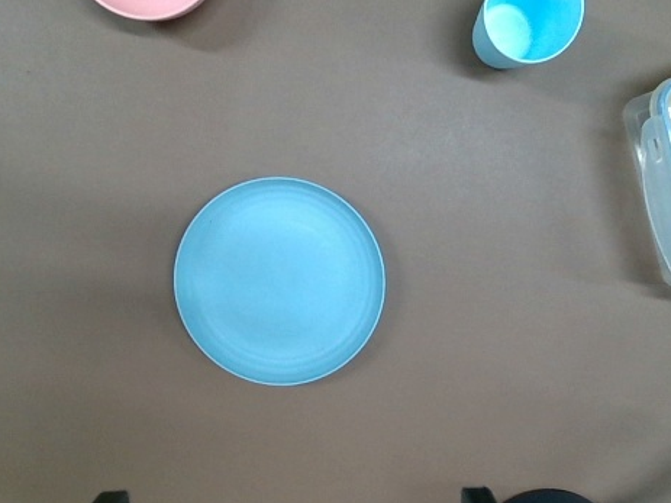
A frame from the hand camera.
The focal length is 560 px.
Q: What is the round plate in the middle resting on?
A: A plain grayish-brown surface.
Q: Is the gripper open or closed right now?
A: It looks open, with its two dark tips far apart at the bottom edge.
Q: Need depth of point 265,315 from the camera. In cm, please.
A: around 55.1 centimeters
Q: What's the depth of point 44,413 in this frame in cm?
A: around 56.7 centimeters
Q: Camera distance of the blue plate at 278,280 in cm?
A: around 54.8 centimeters
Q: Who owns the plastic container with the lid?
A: Can't tell from a photo.
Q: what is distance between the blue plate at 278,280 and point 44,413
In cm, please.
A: around 28.5 centimeters
